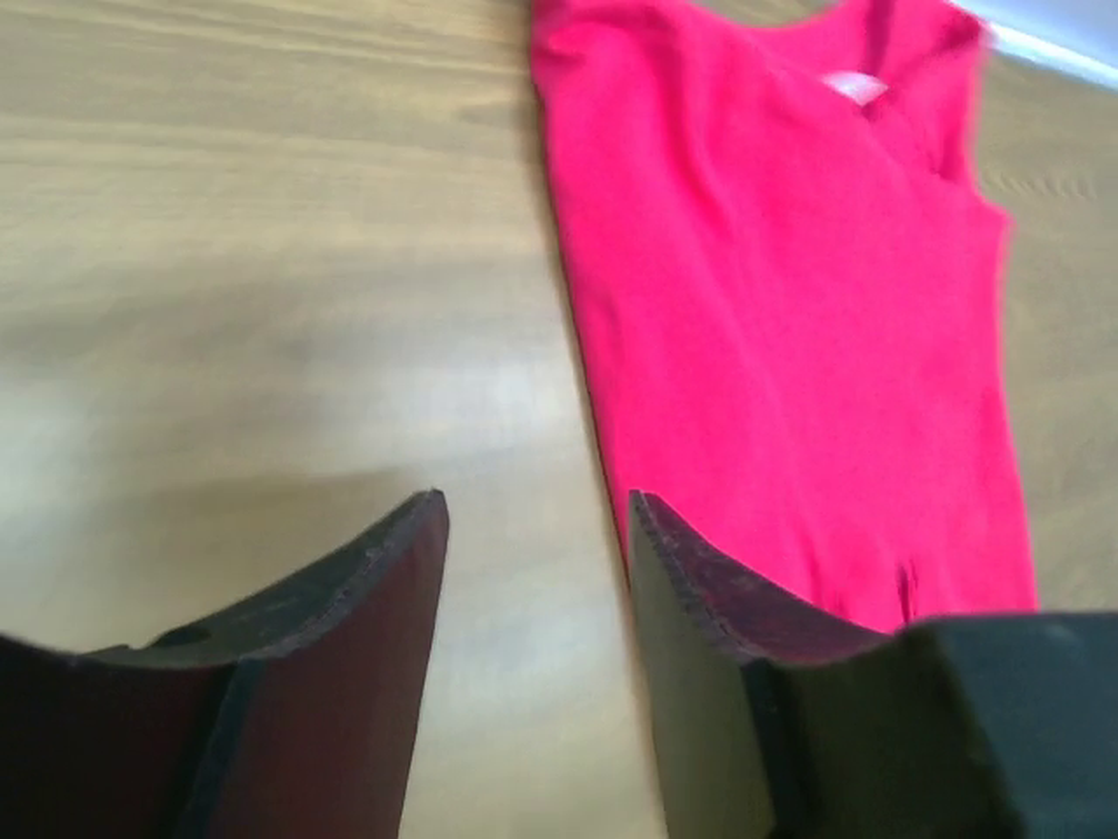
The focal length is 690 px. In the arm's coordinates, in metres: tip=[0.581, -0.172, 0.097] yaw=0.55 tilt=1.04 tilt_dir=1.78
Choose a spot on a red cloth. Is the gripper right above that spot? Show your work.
Red cloth: at (781, 245)
Spot straight below the gripper: (418, 492)
Gap right in the picture ≈ 0.150 m
Gap up in the picture ≈ 0.101 m
Picture right, in the arm's axes = (cos(yaw), sin(yaw)) = (cos(0.55), sin(0.55)) = (0.853, 0.523)
Picture up, in the arm's axes = (-sin(yaw), cos(yaw)) = (-0.523, 0.853)
Move = gap right × picture right + gap up × picture up = 0.150 × (0.853, 0.523) + 0.101 × (-0.523, 0.853) = (0.075, 0.165) m
Target = tip + move = (0.581, -0.172) + (0.075, 0.165) = (0.656, -0.007) m
Length of the move = √(0.075² + 0.165²) = 0.181 m
Lined up (within 0.02 m)? 0.181 ≥ 0.02, so no
